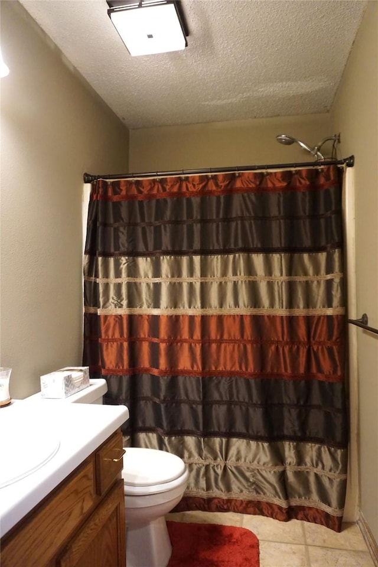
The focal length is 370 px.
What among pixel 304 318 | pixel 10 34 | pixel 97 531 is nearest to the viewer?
pixel 97 531

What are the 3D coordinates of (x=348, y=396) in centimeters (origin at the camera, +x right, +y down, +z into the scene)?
(85, 60, 197)

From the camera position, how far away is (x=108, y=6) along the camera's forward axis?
164cm

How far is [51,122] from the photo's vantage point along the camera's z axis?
1.86 m

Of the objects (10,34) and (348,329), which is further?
(348,329)

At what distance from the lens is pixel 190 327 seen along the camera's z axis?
2070 mm

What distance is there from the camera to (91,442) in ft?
3.46

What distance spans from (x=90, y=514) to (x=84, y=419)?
0.27 metres

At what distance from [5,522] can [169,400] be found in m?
1.41

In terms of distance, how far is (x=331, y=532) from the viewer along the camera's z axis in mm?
1868

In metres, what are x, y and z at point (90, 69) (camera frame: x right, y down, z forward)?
(-0.56, -1.22, 2.10)

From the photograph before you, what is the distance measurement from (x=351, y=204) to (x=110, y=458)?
1.65m

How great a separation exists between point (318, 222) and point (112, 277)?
1.19 meters

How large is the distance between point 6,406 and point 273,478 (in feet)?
4.62

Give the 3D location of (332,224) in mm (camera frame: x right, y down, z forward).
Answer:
(759, -310, 1946)

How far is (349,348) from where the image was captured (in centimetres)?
196

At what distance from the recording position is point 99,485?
3.66 ft

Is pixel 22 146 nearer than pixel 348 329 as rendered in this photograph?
Yes

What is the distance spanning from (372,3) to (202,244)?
1.31 m

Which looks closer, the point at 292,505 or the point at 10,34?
the point at 10,34

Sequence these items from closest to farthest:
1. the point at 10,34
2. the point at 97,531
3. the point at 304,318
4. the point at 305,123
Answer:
the point at 97,531, the point at 10,34, the point at 304,318, the point at 305,123

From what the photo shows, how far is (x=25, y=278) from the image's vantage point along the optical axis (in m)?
1.64

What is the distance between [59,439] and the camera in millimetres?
1062
